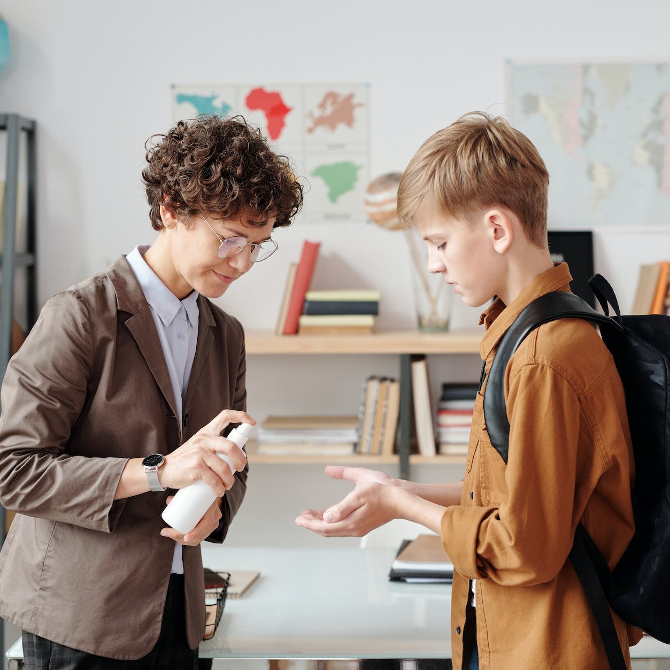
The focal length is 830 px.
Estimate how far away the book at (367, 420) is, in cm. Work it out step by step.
Edges: (373, 376), (362, 454)
Actual span ≈ 24.6 cm
Span in the image = √((373 - 362)² + (454 - 376)²) = 79 px
Distance from the camera = focal length · actual span / span in the image = 830 · 24.6 / 79 = 258.5 cm
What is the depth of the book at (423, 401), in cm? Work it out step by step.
Edges: (417, 360), (428, 456)
Actual span ≈ 30.2 cm
Span in the image = √((428 - 417)² + (456 - 360)²) = 97 px
Distance from the camera = focal length · actual span / span in the image = 830 · 30.2 / 97 = 258.4 cm
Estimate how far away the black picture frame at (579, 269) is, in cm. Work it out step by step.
Edges: (588, 230), (591, 307)
Actual span ≈ 25.0 cm
Span in the image = √((591 - 588)² + (307 - 230)²) = 77 px
Distance from the camera = focal length · actual span / span in the image = 830 · 25.0 / 77 = 269.5 cm
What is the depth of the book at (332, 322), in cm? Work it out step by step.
Edges: (299, 322), (374, 322)
Actual span ≈ 23.5 cm
Span in the image = 374 - 299 = 75 px
Distance from the camera = focal length · actual span / span in the image = 830 · 23.5 / 75 = 260.1 cm
